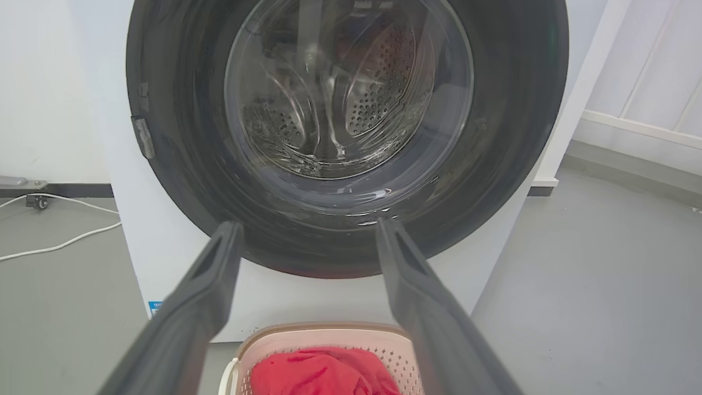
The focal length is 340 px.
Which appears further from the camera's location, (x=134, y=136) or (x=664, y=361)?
(x=664, y=361)

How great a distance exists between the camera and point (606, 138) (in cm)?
163.5

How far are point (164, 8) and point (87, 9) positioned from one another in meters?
0.09

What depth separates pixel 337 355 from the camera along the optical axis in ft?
1.74

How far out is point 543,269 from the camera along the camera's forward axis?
3.155 feet

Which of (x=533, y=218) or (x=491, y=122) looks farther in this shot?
(x=533, y=218)

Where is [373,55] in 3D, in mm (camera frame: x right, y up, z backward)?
(28, 178, -431)

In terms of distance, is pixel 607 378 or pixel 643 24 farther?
pixel 643 24

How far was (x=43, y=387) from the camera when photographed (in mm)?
511

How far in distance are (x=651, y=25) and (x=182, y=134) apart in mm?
1777

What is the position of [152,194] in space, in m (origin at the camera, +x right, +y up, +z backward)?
(-0.264, 0.004, -0.429)

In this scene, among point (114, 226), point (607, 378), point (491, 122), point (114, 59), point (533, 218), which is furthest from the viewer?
point (533, 218)

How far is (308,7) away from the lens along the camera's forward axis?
374 mm

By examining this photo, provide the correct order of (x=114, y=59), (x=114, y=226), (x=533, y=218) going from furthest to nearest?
(x=533, y=218), (x=114, y=226), (x=114, y=59)

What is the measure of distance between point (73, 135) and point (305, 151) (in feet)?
2.78

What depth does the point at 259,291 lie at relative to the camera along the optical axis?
549mm

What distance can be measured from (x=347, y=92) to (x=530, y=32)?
21.5 centimetres

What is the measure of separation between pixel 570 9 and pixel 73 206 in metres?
1.26

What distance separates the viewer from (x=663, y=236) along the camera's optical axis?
1.17 meters

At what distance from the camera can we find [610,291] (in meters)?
0.91

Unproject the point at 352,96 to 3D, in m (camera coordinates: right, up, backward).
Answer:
(0.001, 0.136, -0.458)

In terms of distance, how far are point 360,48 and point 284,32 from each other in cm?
9.6

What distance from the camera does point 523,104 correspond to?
41.1cm
